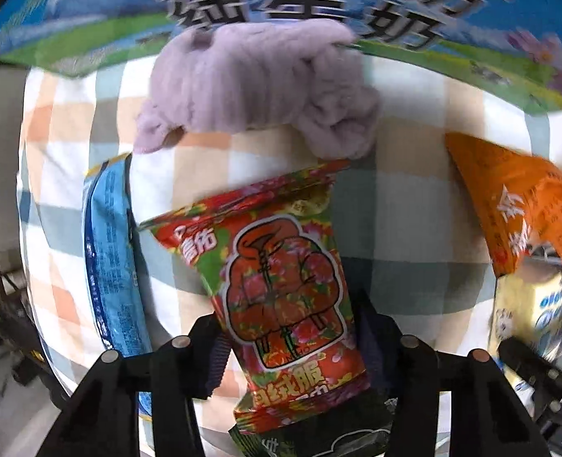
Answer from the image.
Please report the distance between the lens and the point at 116,292. Measure in cm. Spell it out.

Eleven centimetres.

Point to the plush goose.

No plush goose in this image.

What is the direct line distance between the purple fluffy cloth at 258,85 and the point at 120,200 in cm? Spell it out.

Nine centimetres.

Where in the image can you see the checked cloth?

407,213

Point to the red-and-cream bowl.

Not found.

Depth estimate for the blue packet at 111,259, please. Measure in cm. Spell it out.

Eleven centimetres.

